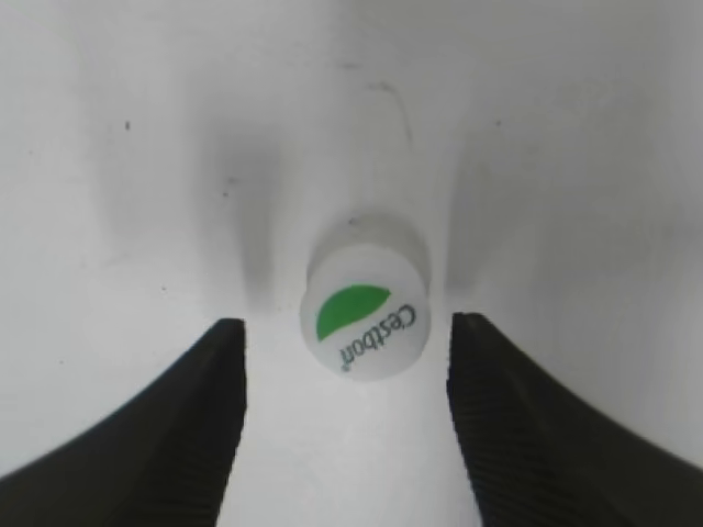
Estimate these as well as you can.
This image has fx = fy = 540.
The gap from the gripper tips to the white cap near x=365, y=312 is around 1.1 centimeters.
